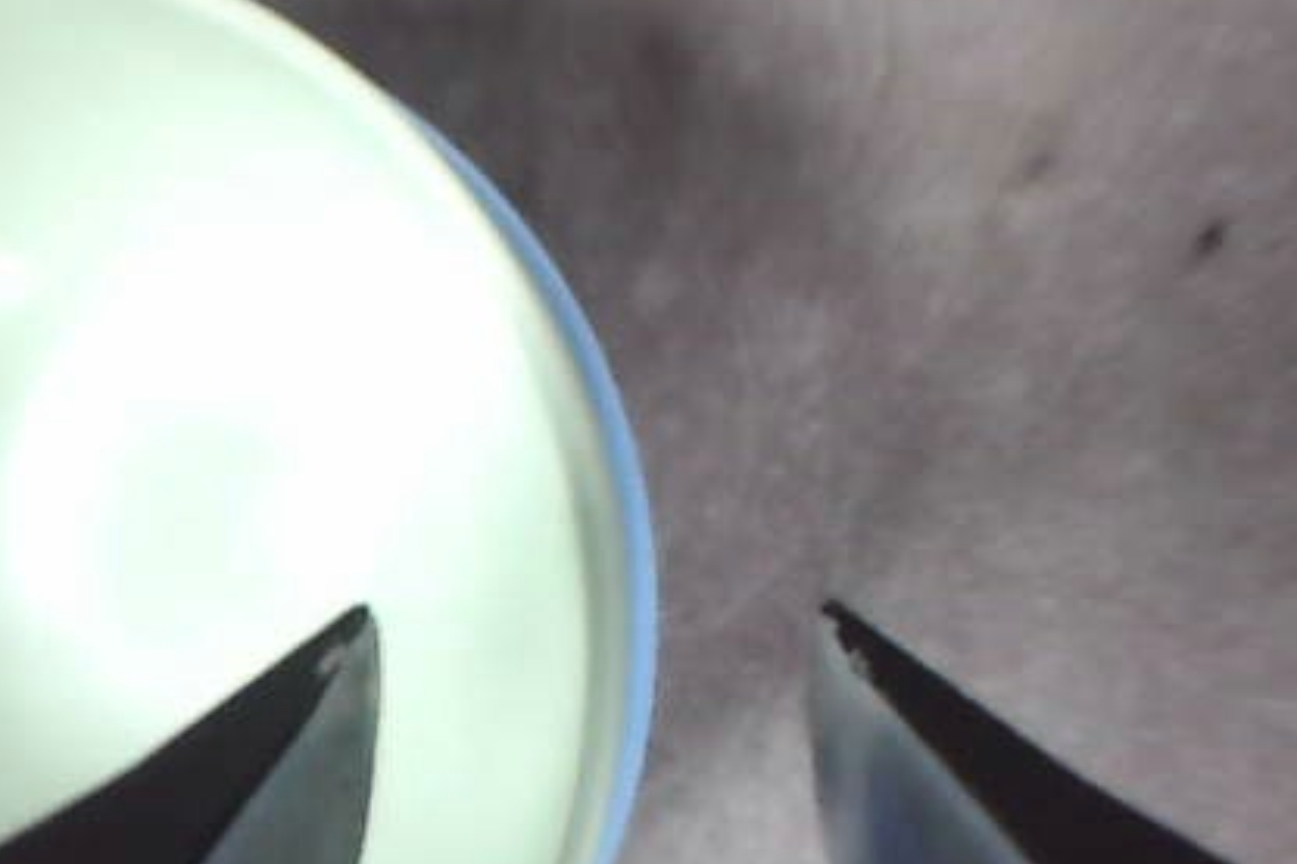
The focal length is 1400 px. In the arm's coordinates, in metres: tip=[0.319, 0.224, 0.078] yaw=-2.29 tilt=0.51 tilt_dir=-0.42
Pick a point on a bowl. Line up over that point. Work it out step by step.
Bowl: pixel (57, 344)
Going straight down, the gripper lands at: (615, 632)
Error right in the image ≈ -0.087 m
Error up in the image ≈ 0.037 m
Image right, in the arm's axes = (cos(yaw), sin(yaw)) = (cos(-2.29), sin(-2.29)) = (-0.659, -0.752)
Image up, in the arm's axes = (-sin(yaw), cos(yaw)) = (0.752, -0.659)
Move = error right · image right + error up · image up = -0.087 · (-0.659, -0.752) + 0.037 · (0.752, -0.659) = (0.085, 0.041) m
Target = tip + move = (0.319, 0.224) + (0.085, 0.041) = (0.404, 0.265) m
Distance to move = √(0.085² + 0.041²) = 0.094 m
Already lined up (within 0.02 m)? 0.094 ≥ 0.02, so no
